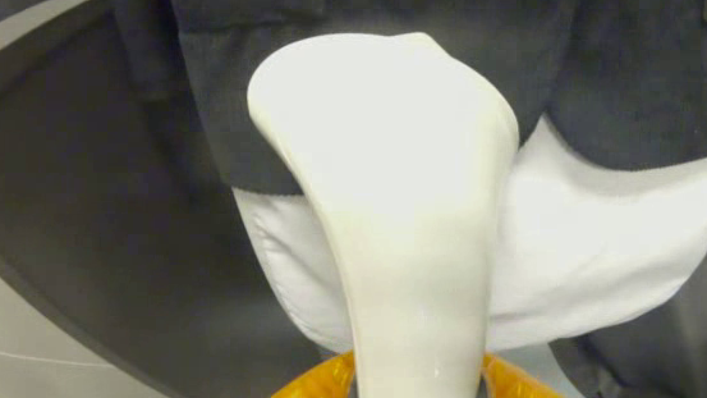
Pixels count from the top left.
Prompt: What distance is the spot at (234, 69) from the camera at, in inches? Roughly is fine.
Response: It's roughly 6 inches from the lens.

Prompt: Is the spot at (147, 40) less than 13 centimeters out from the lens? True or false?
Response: false

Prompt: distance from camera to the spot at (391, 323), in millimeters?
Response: 104 millimeters from the camera.

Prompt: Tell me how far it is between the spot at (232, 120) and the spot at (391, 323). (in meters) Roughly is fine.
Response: About 0.11 meters apart.

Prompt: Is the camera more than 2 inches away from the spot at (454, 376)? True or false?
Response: true

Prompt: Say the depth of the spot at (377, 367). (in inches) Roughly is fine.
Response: I'd estimate 4 inches.

